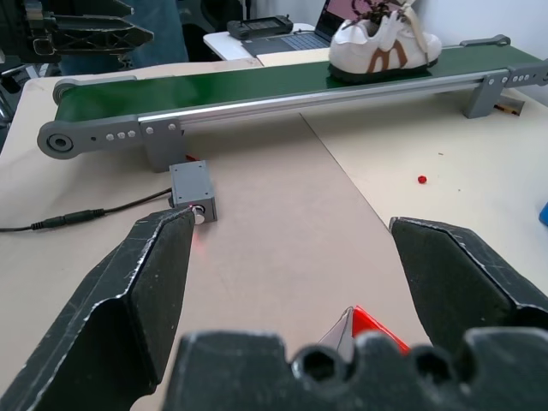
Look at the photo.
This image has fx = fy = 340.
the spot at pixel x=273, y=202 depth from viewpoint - 36.6 cm
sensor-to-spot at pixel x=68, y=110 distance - 35.8 cm
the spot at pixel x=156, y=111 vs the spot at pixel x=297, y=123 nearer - The spot at pixel x=156, y=111
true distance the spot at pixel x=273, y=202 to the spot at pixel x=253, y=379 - 32.2 cm
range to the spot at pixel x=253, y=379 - 4.5 cm
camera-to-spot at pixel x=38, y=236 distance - 31.6 cm
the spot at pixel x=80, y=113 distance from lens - 35.3 cm
